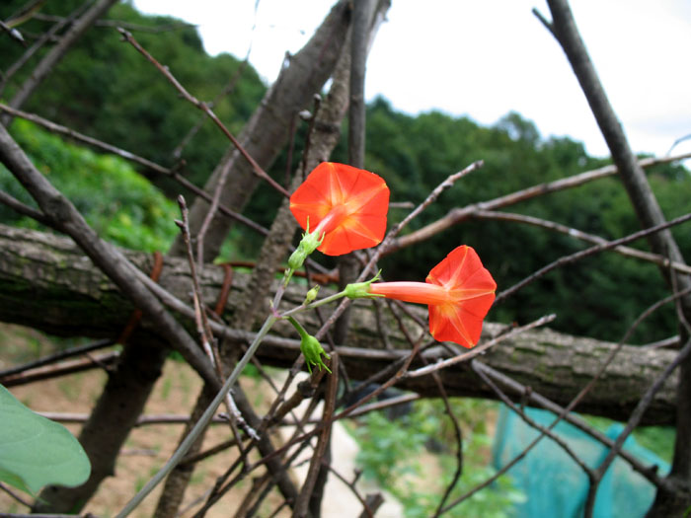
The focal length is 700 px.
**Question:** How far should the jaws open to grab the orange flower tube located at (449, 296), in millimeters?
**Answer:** I'd put it at 21 millimeters.

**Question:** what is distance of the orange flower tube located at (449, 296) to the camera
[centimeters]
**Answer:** Approximately 16.2 centimeters.

